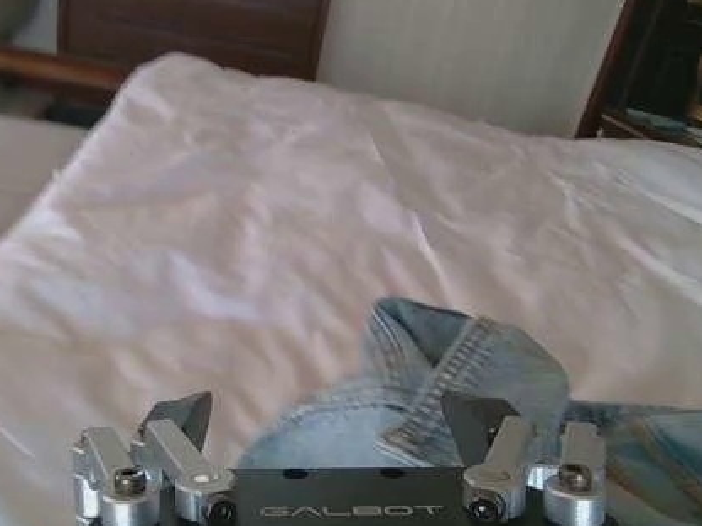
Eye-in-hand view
What's the z-distance of the denim collar at (461, 349) from the camera, in centimetres? ~33 cm
How much distance separates the camera from the spot at (670, 100), in centimetres? ~357 cm
From this vantage point, how far off is the spot at (220, 450), in centimetres? ~42 cm
i need the depth for the spot at (463, 34)
I need it in centimetres. ~353 cm
please estimate depth for the spot at (351, 108)
I need it in centimetres. ~140 cm
What's the depth to the spot at (696, 375), in centimetres? ~68 cm
What's the depth of the spot at (75, 51) in this frame, in centimetres? ~281 cm
How far into the scene is the spot at (503, 103), counting from the camera, in centimetres? ~372 cm
